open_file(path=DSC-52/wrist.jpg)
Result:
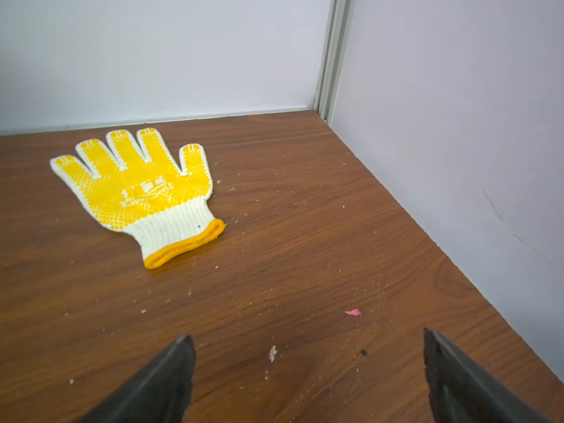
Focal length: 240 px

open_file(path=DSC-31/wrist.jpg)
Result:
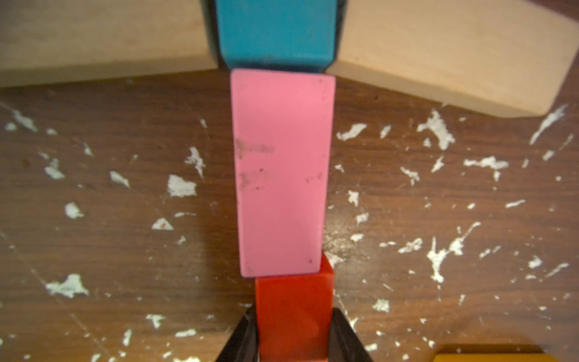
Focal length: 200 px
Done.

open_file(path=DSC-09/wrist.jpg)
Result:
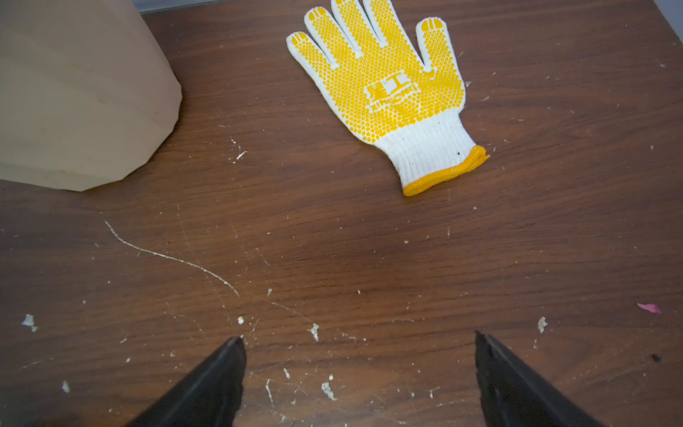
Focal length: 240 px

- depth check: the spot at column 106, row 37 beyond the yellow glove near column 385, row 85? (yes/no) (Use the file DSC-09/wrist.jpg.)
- no
